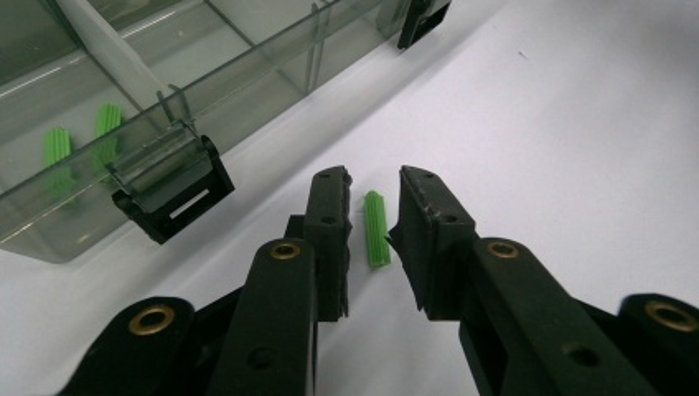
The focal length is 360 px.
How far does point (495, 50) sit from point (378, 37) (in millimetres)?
62

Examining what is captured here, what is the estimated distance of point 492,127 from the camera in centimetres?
15.0

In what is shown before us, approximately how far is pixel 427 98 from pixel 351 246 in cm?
7.3

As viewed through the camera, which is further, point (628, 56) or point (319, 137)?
point (628, 56)

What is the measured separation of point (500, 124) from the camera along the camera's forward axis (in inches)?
5.97

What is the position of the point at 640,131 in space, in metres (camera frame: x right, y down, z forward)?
(0.137, -0.032, 0.167)

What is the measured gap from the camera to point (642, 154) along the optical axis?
16.2 centimetres

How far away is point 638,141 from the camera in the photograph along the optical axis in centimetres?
16.4

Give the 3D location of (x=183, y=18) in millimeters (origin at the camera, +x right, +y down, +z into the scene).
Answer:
(-65, -70, 139)

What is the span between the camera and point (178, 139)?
0.086 meters

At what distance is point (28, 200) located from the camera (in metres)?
0.071

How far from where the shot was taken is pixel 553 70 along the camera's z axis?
17.0 cm

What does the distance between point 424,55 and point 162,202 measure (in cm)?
12.3

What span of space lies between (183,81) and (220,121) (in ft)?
0.143

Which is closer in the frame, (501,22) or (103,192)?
(103,192)

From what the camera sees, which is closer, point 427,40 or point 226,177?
point 226,177

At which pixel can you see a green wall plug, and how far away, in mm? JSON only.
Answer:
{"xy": [376, 228], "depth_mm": 119}

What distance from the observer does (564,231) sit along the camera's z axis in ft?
0.454
